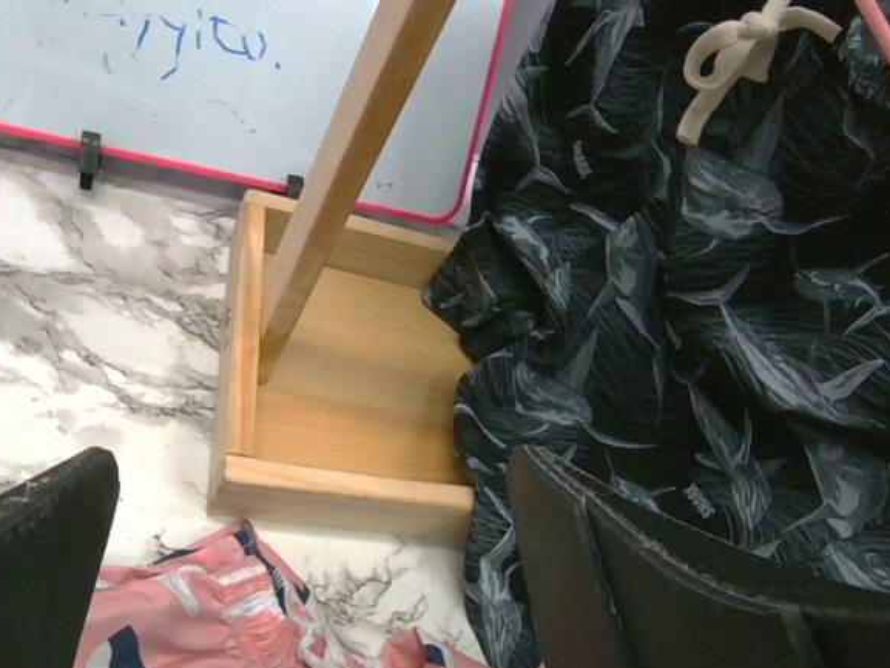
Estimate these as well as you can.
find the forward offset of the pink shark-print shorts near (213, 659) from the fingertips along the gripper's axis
0.018 m
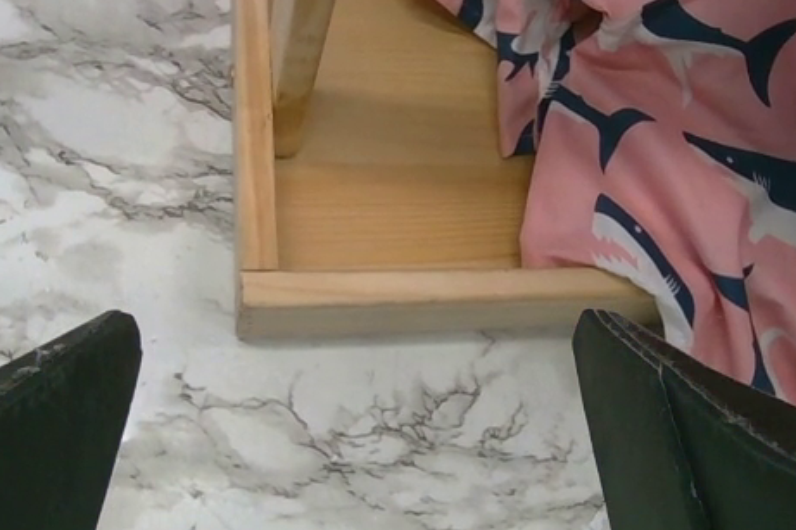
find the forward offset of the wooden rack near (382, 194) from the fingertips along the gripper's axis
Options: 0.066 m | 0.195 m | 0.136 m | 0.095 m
0.195 m
